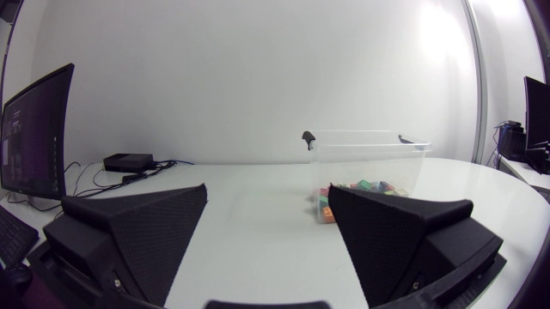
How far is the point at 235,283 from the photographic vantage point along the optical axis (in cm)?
23.0

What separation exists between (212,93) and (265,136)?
284 millimetres

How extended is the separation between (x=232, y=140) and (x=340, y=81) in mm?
516

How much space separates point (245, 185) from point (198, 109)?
0.40 m

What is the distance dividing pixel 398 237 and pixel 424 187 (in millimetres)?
641

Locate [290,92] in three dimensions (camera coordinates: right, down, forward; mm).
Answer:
(93, -191, 761)

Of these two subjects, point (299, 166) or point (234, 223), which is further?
point (299, 166)

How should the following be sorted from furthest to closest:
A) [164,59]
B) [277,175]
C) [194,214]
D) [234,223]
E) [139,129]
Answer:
[139,129]
[164,59]
[277,175]
[234,223]
[194,214]

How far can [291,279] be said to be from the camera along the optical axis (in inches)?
9.33

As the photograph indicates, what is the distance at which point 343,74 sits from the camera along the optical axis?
74.1cm

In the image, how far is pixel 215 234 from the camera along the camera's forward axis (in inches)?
13.79

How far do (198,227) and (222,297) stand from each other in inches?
7.67

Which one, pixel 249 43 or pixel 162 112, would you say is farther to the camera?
pixel 162 112

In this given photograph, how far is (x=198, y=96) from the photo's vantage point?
770mm

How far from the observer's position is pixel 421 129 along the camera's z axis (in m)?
0.78

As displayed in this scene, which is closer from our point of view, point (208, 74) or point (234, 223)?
point (234, 223)

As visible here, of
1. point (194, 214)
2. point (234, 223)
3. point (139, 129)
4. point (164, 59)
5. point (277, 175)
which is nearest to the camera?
point (194, 214)

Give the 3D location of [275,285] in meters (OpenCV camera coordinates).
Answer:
(0.012, 0.213, 0.227)

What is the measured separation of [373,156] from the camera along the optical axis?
323mm

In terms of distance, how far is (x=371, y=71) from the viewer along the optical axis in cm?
73.4

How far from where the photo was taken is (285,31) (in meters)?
0.71

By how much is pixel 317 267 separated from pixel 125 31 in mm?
1213

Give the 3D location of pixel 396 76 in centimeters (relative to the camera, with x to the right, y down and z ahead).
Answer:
(60.8, -29.7, 73.3)
